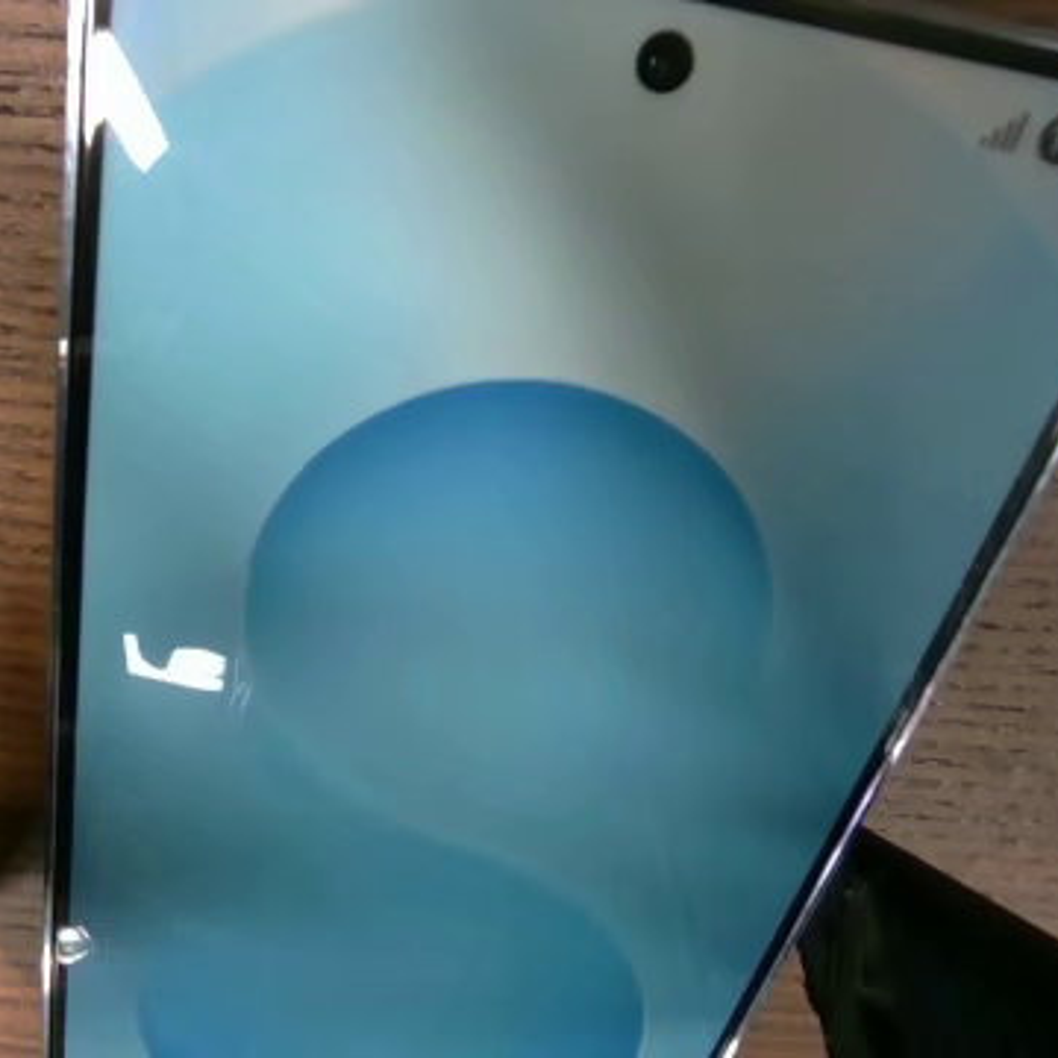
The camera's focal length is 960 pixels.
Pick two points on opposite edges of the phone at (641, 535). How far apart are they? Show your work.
Physical span ≈ 7.8 cm
Opposite edges: (60, 519), (1003, 545)
Span in pixels = √((1003 - 60)² + (545 - 519)²) = 943 px
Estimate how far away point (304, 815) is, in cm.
8.5
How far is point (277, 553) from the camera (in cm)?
7.5
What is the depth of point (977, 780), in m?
0.092
